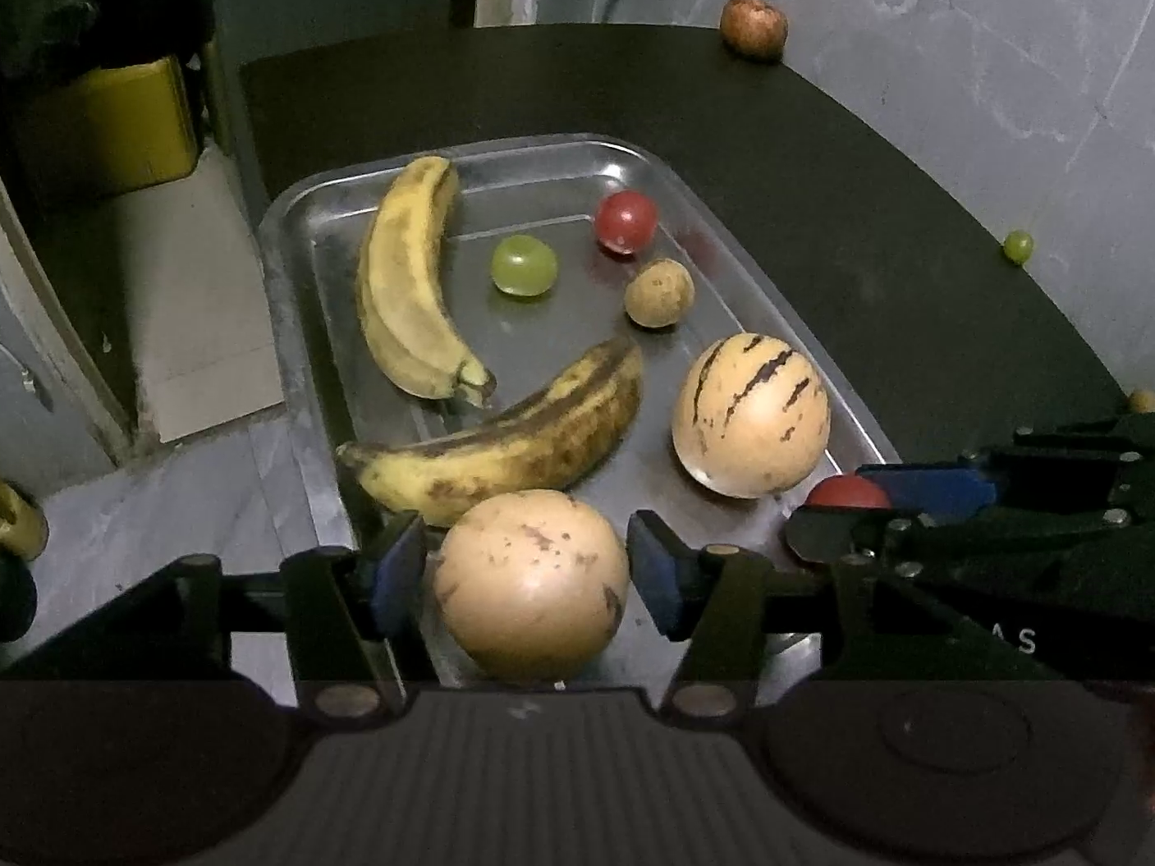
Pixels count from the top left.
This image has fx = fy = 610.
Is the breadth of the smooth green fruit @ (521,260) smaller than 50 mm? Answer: Yes
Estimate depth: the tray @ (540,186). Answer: Roughly 307 mm
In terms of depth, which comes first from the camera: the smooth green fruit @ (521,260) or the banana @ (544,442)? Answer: The banana
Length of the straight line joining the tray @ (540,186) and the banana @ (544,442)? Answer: Roughly 173 mm
